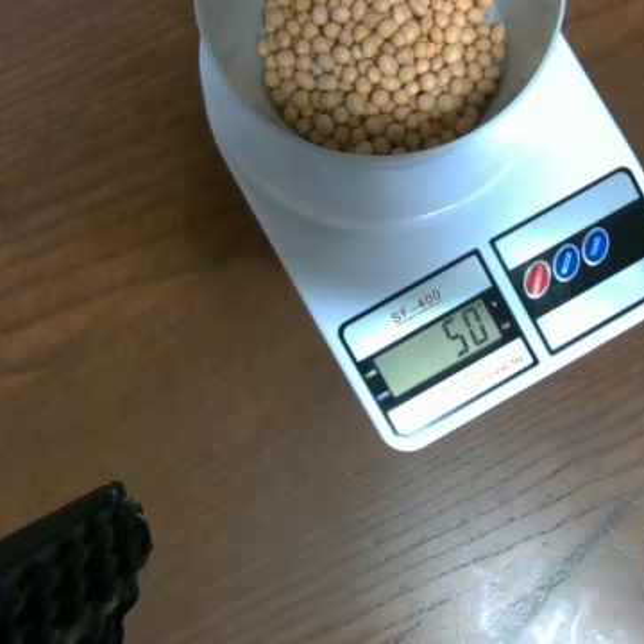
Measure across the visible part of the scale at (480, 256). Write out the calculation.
Physical size ~ 15.1 cm
Edge pixels: (283, 261), (594, 89)
Apparent size = sqrt((594 - 283)**2 + (261 - 89)**2) = 355 px
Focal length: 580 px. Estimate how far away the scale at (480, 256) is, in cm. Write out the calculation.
Distance = focal length * physical size / apparent size = 580 * 15.1 / 355 = 24.7 cm
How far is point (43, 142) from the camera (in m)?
0.265
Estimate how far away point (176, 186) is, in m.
0.265
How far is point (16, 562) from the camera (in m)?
0.071
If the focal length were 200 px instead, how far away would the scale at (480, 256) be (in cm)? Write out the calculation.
Distance = focal length * physical size / apparent size = 200 * 15.1 / 355 = 8.5 cm
